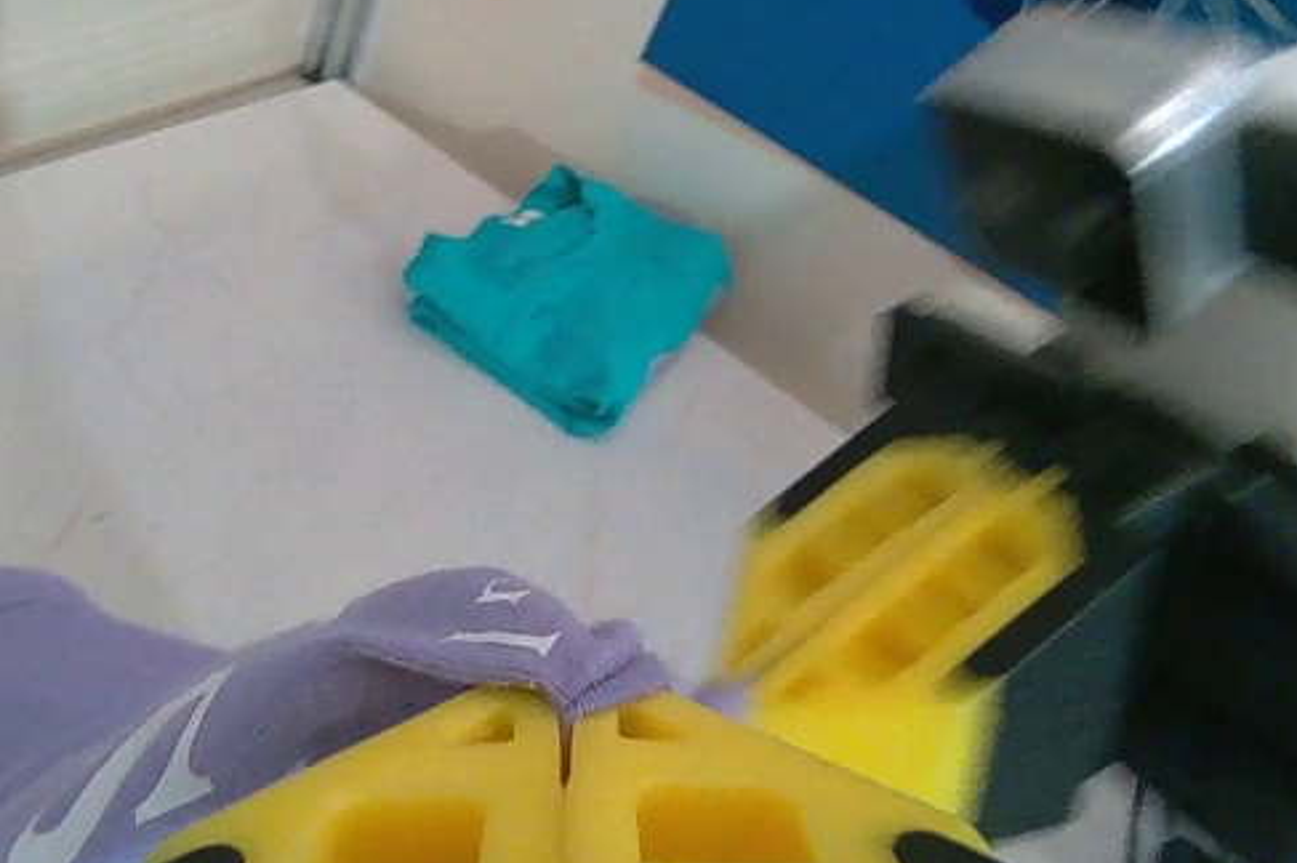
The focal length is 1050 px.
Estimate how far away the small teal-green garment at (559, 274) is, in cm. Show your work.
True size ≈ 14.2 cm
Opposite edges: (484, 222), (669, 352)
Apparent size = √((669 − 484)² + (352 − 222)²) = 226 px
Depth = focal length × true size ÷ apparent size = 1050 × 14.2 ÷ 226 = 66.0 cm
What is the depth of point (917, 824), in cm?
6.6
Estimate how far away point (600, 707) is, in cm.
8.3
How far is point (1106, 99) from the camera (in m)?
0.145
